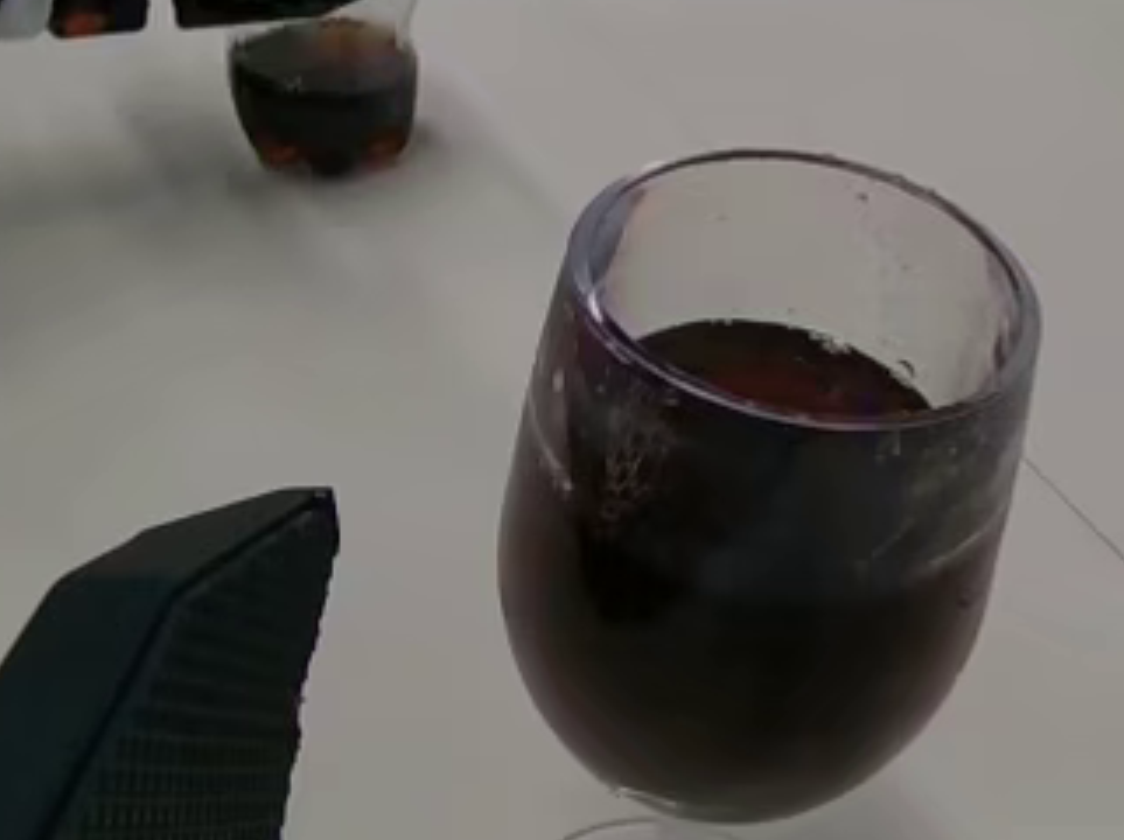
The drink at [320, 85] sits 17.3 inches from the camera.
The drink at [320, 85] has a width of 2.3 inches.
